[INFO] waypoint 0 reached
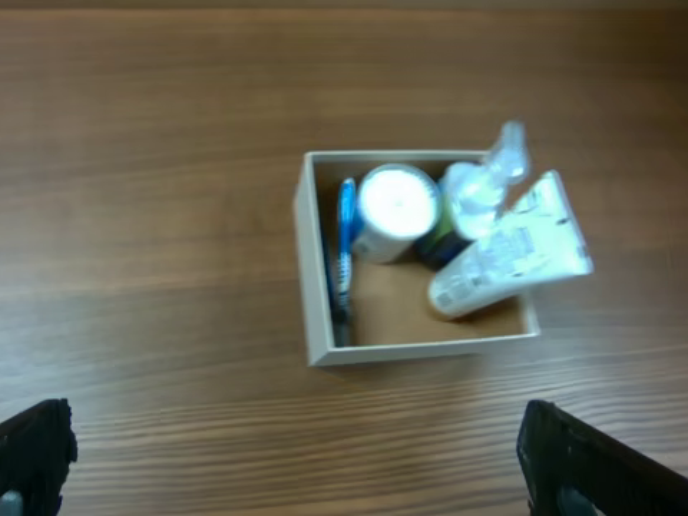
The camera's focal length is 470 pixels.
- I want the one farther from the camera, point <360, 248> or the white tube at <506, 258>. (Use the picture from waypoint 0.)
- Point <360, 248> is the farther one.
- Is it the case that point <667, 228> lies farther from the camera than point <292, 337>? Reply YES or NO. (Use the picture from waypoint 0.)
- YES
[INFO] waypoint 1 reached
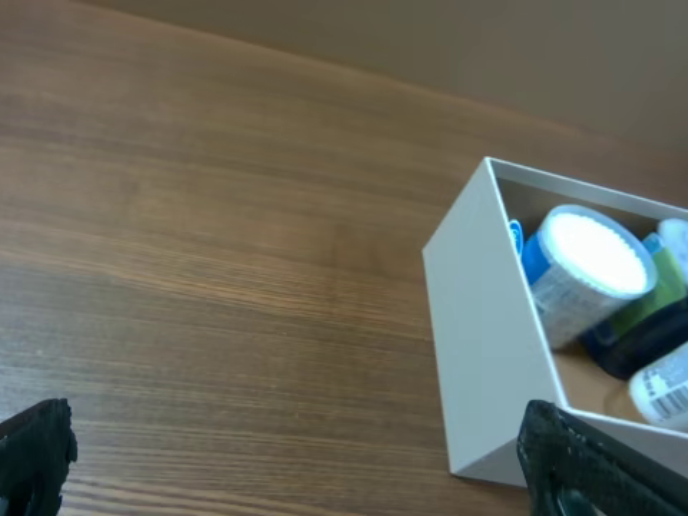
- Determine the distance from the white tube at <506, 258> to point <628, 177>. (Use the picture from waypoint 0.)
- Around 0.372 m, point to point.
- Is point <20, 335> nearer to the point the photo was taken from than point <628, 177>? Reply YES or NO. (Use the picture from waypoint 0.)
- YES
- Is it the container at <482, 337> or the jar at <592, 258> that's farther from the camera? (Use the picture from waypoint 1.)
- Looks like the jar.
